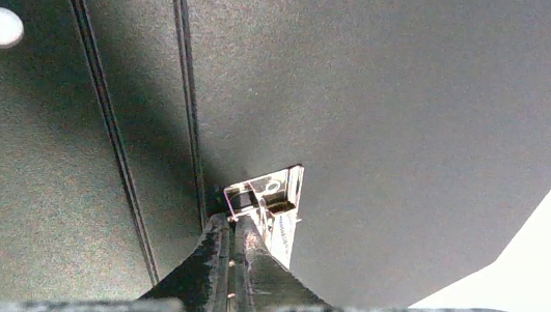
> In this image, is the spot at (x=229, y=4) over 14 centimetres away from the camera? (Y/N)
N
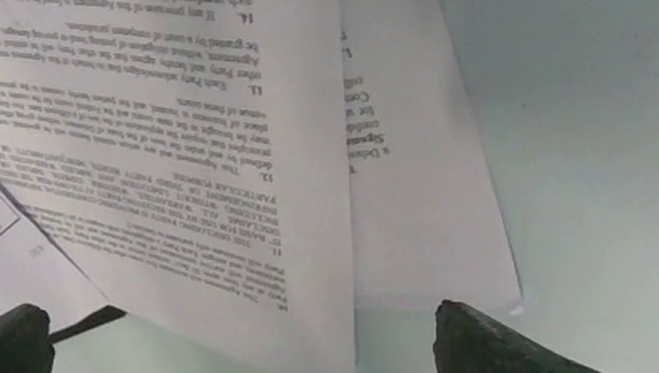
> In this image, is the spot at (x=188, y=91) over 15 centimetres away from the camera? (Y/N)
Y
